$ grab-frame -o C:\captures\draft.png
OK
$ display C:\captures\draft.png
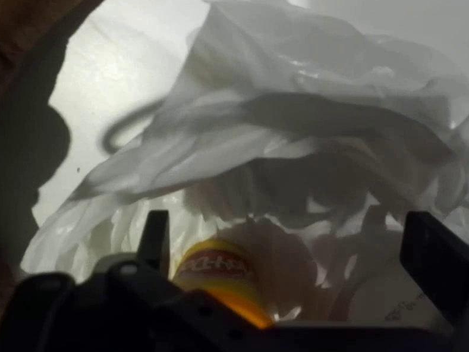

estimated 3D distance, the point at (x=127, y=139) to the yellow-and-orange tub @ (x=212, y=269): 6.5 cm.
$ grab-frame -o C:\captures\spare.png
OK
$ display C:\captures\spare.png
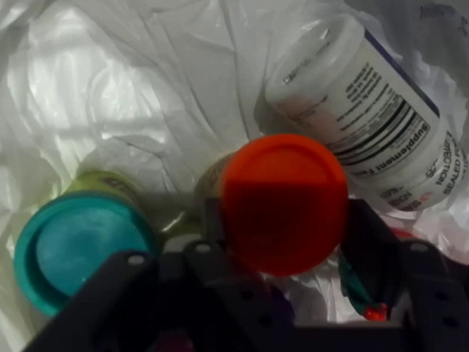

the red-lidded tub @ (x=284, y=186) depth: 15.9 cm.
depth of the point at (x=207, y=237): 13.4 cm.
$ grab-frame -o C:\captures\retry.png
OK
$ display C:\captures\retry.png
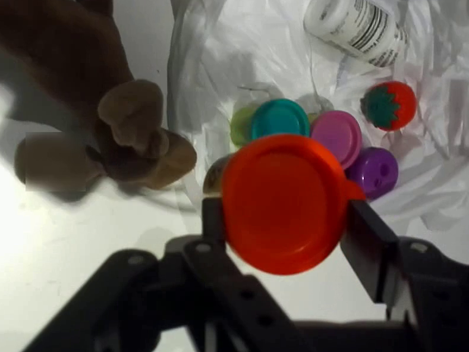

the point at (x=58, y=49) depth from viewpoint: 23.5 cm.
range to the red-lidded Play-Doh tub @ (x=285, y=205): 16.1 cm.
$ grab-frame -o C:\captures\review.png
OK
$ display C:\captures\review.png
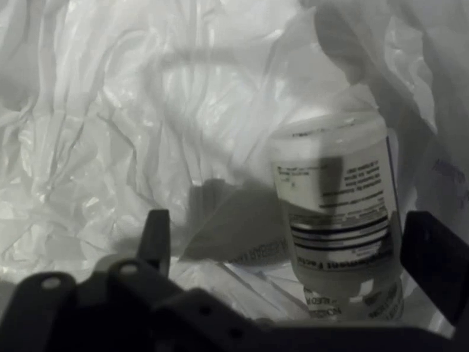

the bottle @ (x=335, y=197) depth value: 15.9 cm.
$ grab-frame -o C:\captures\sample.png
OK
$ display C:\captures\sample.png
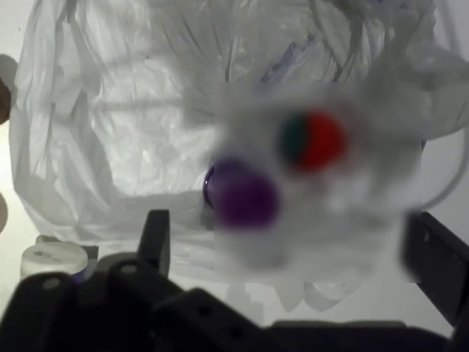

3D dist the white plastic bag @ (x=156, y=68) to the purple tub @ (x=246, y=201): 11.9 cm.
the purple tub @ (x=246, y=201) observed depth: 30.2 cm.
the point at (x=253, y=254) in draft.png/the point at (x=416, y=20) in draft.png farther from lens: The point at (x=253, y=254) in draft.png.
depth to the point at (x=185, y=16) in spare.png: 18.1 cm.
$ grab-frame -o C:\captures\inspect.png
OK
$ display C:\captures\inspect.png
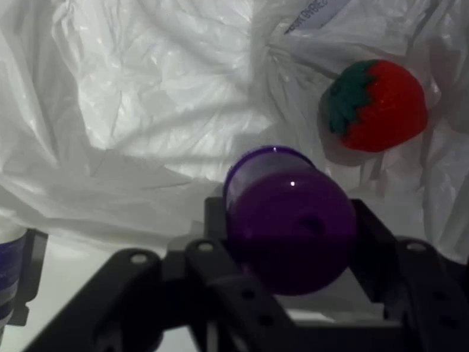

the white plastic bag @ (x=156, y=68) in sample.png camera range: 32.0 cm.
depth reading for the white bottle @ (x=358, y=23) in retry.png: 35.6 cm.
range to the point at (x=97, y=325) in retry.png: 9.1 cm.
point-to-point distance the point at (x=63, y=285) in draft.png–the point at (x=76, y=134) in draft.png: 9.4 cm.
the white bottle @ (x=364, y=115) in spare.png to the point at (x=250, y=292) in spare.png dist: 9.4 cm.
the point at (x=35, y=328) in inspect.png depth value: 27.1 cm.
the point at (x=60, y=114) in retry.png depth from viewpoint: 31.1 cm.
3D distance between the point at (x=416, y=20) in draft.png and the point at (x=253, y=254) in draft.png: 11.4 cm.
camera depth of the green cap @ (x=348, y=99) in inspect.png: 21.3 cm.
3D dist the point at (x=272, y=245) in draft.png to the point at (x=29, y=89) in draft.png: 12.3 cm.
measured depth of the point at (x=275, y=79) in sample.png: 34.1 cm.
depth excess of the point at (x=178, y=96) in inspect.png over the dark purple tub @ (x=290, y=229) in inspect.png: 8.8 cm.
